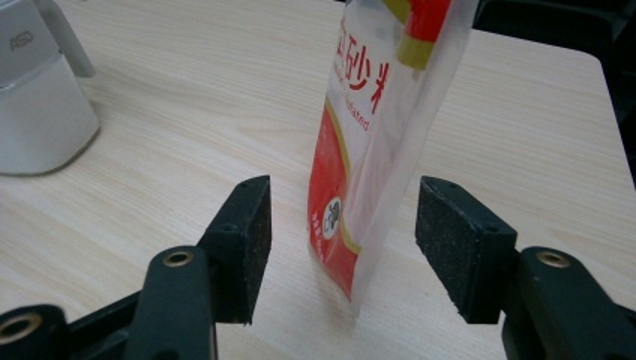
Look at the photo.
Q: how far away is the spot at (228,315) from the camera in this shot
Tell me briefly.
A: Roughly 7.5 centimeters.
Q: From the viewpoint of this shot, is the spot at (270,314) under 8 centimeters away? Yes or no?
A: No
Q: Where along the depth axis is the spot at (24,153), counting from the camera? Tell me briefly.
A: Roughly 21.6 centimeters.
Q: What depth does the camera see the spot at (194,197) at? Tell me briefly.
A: Looks like 22.2 centimeters.
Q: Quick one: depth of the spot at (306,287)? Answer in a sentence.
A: The camera is 18.0 centimeters from the spot at (306,287).
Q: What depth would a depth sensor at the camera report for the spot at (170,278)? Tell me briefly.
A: Approximately 6.2 centimeters.
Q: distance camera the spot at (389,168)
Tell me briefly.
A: About 9.6 centimeters from the camera.
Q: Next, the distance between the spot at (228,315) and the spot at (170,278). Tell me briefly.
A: roughly 2.0 centimeters
